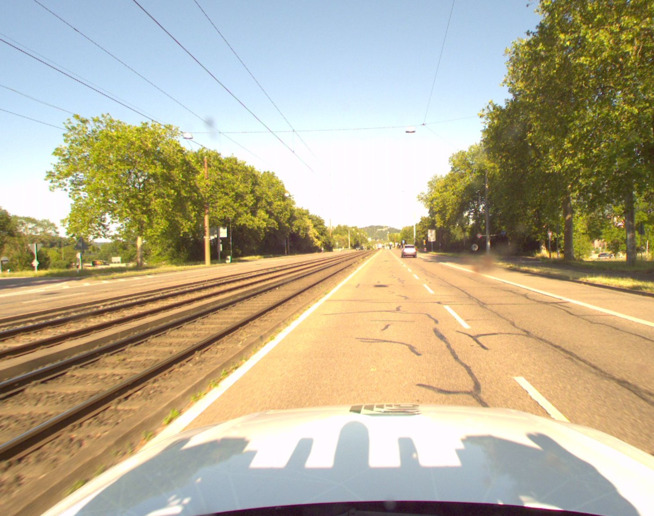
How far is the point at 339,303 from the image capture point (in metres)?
11.3

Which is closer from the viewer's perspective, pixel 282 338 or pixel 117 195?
pixel 282 338

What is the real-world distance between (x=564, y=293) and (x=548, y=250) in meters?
40.0

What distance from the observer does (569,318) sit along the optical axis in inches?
325

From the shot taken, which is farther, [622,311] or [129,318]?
[129,318]

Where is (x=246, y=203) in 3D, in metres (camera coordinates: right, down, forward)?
(-11.89, -8.43, 67.36)

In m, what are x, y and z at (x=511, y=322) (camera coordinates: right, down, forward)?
(3.66, 1.25, 8.06)

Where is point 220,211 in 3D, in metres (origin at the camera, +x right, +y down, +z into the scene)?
(-15.12, -6.81, 64.42)

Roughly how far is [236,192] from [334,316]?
5816 centimetres

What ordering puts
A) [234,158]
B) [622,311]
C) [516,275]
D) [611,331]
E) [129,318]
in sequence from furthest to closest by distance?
[234,158] → [516,275] → [129,318] → [622,311] → [611,331]

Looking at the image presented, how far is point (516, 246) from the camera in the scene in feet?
195

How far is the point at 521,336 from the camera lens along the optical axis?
6.79 m

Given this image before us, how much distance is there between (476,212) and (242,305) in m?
56.8

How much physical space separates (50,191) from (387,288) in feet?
120

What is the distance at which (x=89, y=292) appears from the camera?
734 inches

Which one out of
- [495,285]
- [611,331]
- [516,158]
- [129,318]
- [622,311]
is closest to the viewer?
[611,331]

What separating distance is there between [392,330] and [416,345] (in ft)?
4.08

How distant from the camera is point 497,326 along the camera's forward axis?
7680 millimetres

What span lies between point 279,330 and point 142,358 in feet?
7.10

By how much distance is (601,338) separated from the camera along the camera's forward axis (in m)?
6.35

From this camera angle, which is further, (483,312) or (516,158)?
(516,158)

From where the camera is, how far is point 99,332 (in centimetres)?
851

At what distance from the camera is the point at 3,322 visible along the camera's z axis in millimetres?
10454
